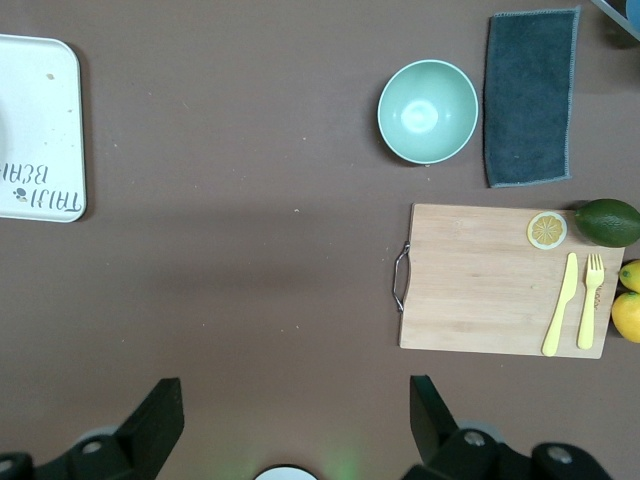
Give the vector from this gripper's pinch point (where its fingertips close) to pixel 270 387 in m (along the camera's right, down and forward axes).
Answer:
(-0.078, 0.191, 0.498)

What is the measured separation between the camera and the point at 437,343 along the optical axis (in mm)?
630

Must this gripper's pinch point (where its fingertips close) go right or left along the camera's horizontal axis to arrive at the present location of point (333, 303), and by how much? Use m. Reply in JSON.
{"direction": "right", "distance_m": 0.029}

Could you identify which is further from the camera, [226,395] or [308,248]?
[226,395]

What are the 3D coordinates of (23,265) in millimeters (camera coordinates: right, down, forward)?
(-489, 39, 627)

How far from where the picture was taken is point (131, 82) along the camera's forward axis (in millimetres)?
564

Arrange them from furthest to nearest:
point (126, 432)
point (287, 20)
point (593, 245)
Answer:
1. point (593, 245)
2. point (287, 20)
3. point (126, 432)

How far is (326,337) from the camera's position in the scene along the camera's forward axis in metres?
0.640

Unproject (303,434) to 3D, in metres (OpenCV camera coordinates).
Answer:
(-0.033, 0.341, 0.680)

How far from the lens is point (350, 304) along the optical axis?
0.627 metres

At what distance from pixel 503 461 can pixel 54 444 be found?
2.825 feet

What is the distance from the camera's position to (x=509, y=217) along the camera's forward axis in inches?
22.96

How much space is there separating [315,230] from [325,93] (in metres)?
0.203

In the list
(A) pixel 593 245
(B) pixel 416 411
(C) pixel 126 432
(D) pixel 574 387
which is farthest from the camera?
(D) pixel 574 387

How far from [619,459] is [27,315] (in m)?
1.047

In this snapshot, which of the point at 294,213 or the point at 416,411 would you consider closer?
the point at 416,411

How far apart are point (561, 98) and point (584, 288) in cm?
29.2

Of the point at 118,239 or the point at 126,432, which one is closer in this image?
the point at 126,432

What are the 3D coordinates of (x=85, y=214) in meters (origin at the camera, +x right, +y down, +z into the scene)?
(-0.374, -0.043, 0.607)

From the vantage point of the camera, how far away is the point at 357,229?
1.972 feet

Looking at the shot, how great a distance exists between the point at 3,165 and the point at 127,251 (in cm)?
22.5

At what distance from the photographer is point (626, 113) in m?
0.556

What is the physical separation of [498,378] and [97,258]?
690 millimetres

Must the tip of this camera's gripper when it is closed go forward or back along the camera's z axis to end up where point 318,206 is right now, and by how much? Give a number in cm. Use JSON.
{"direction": "forward", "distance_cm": 43.1}

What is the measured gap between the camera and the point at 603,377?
0.640 meters

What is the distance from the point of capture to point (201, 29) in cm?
54.6

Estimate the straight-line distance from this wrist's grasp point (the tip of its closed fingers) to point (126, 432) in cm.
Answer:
6.9
